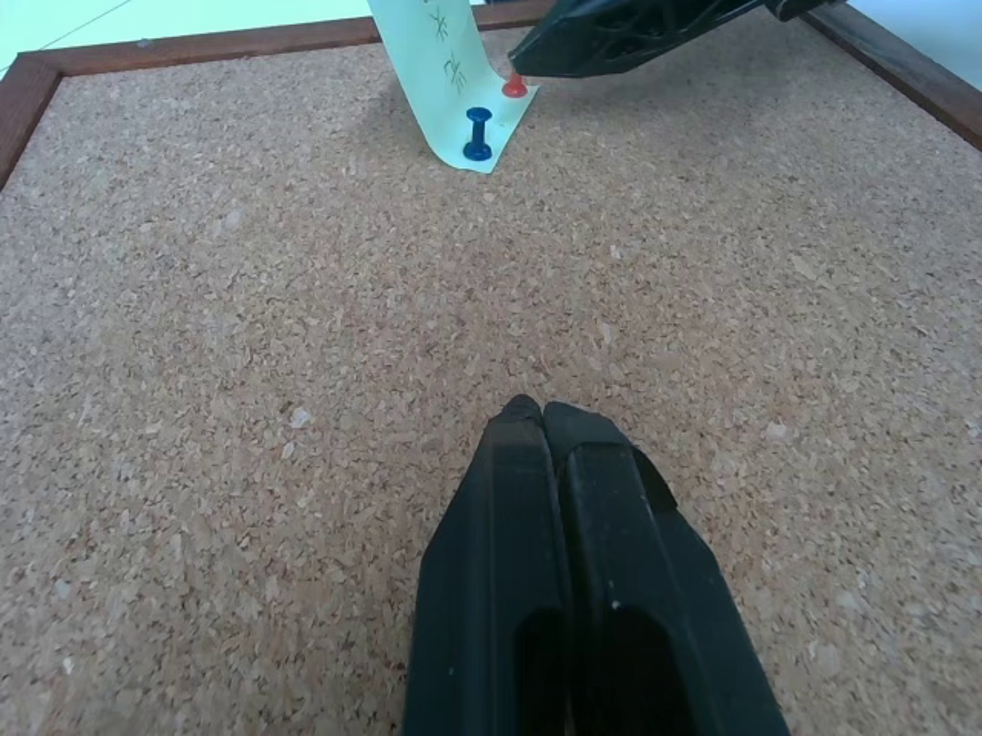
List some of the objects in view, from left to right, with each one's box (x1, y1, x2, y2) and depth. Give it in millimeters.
1. wood-framed cork board: [0, 12, 982, 734]; 121 mm
2. light green paper note: [368, 0, 537, 173]; 160 mm
3. blue push pin: [463, 107, 493, 161]; 161 mm
4. red push pin: [502, 72, 528, 98]; 181 mm

